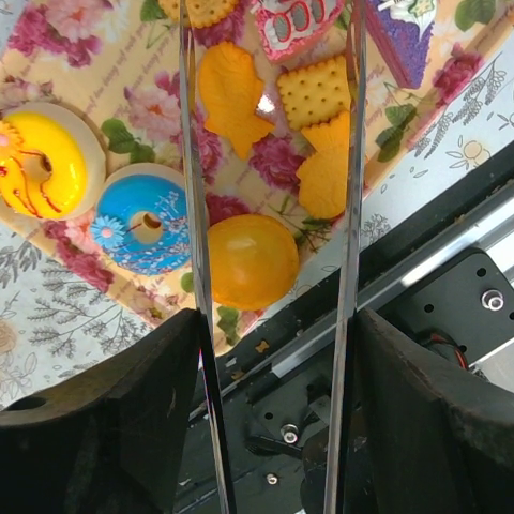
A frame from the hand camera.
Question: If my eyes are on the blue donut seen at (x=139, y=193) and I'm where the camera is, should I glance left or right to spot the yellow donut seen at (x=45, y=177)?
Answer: left

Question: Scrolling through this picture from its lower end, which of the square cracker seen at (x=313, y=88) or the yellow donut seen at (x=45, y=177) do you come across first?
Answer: the yellow donut

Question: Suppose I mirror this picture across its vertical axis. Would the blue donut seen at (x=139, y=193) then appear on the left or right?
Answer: right

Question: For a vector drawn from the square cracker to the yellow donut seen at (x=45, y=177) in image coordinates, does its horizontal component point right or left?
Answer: left

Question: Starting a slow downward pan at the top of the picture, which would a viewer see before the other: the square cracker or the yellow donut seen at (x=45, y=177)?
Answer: the square cracker

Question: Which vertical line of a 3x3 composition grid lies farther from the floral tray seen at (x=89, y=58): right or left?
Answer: right

